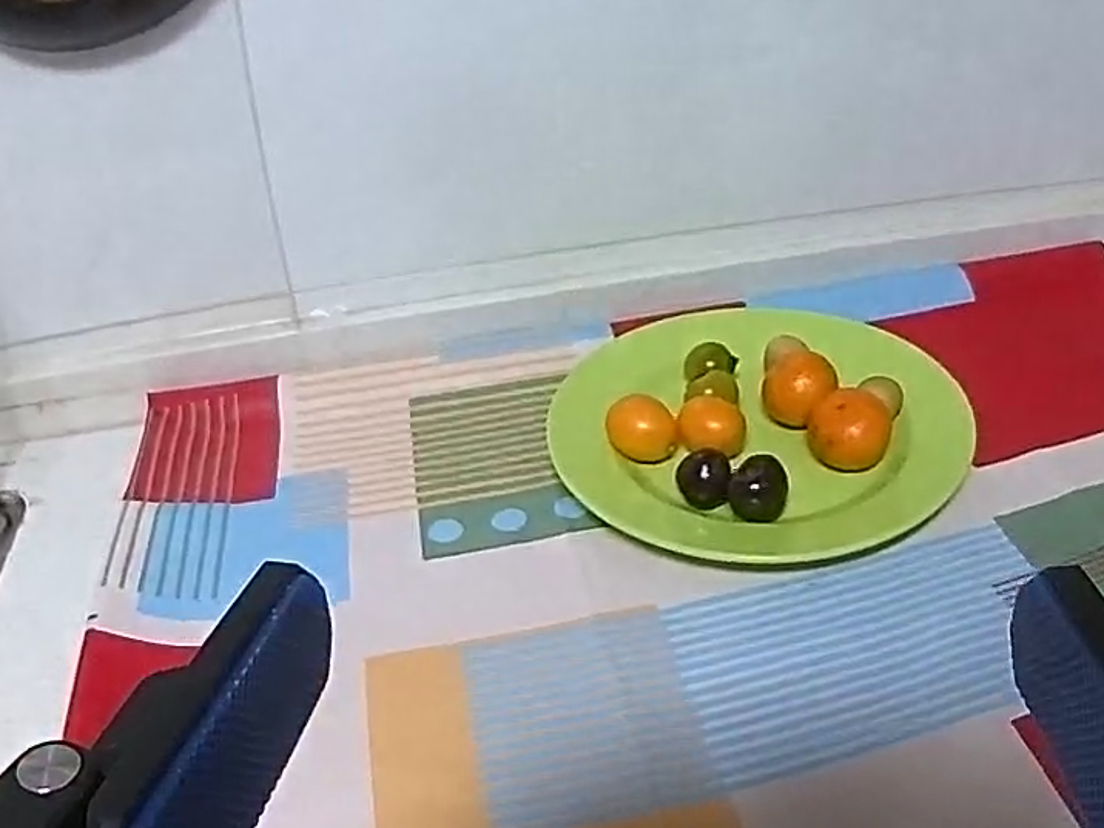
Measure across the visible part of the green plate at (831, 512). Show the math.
Physical size ≈ 21.7 cm
Edge pixels: (548, 437), (975, 437)
Size in the image = 975 − 548 = 427 px
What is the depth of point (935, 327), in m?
0.583
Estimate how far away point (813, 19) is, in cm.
54.0
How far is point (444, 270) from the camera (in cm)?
55.5
